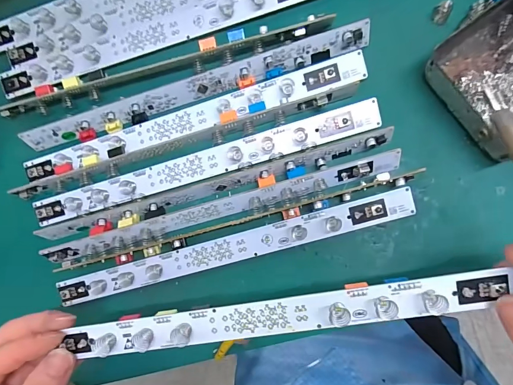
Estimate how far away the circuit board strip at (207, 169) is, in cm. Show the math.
Edge pixels: (35, 216), (379, 112)
Physical size ≈ 28.6 cm
Apparent size = √((379 − 35)² + (216 − 112)²) = 359 px
Focal length ≈ 340 px
Distance = focal length × physical size / apparent size = 340 × 28.6 / 359 = 27.1 cm
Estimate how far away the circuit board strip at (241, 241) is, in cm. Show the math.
Edge pixels: (65, 298), (412, 198)
Physical size ≈ 28.6 cm
Apparent size = √((412 − 65)² + (298 − 198)²) = 361 px
Distance = focal length × physical size / apparent size = 340 × 28.6 / 361 = 26.9 cm
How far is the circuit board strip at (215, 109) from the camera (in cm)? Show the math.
Edge pixels: (27, 175), (364, 64)
Physical size ≈ 28.4 cm
Apparent size = √((364 − 27)² + (175 − 64)²) = 355 px
Distance = focal length × physical size / apparent size = 340 × 28.4 / 355 = 27.2 cm
